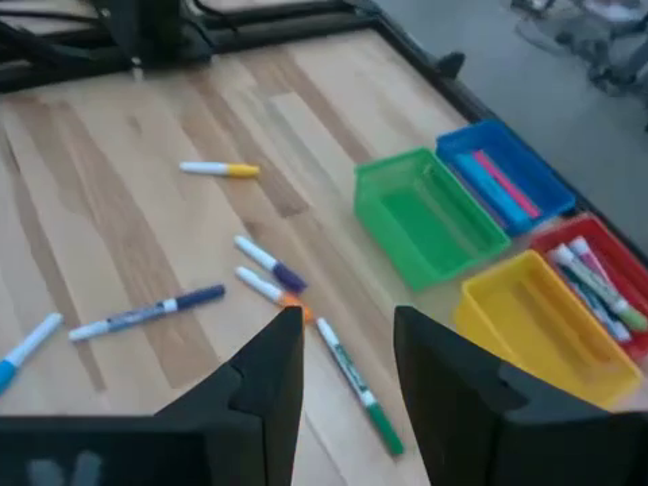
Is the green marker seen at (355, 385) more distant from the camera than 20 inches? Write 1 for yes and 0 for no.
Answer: 0
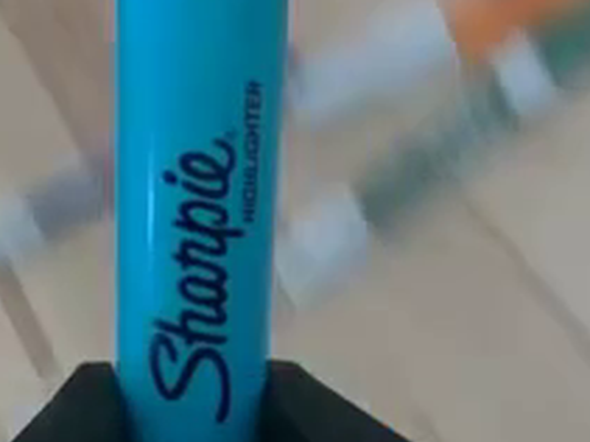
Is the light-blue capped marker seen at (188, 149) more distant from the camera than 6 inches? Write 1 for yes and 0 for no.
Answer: 0
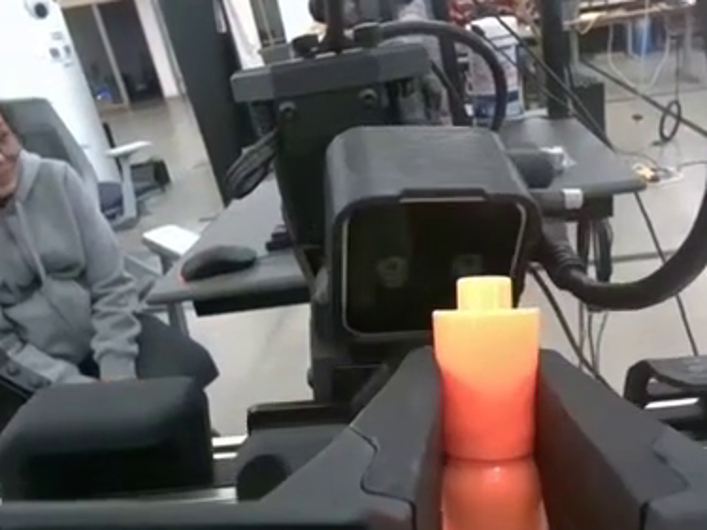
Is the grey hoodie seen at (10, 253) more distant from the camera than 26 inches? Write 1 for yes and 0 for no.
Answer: 1
